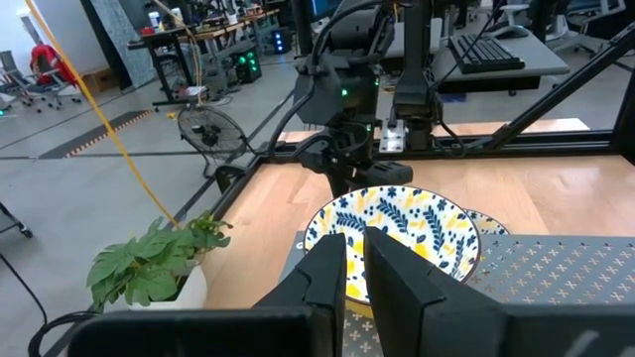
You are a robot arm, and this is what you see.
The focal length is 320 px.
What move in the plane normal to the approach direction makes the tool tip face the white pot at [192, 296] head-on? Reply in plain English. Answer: Centering the claw on the white pot at [192, 296] means moving it 16.9 centimeters to the left and 21.4 centimeters down.
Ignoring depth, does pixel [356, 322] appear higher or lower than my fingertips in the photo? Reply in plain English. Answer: Pixel [356, 322] is lower in the photo.
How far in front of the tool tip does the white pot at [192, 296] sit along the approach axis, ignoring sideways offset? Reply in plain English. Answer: Looking down the gripper's axis, the fingertips are behind the white pot at [192, 296] by 22.7 centimeters.
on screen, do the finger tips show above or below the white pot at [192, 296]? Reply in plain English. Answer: In the picture, the finger tips are above the white pot at [192, 296].
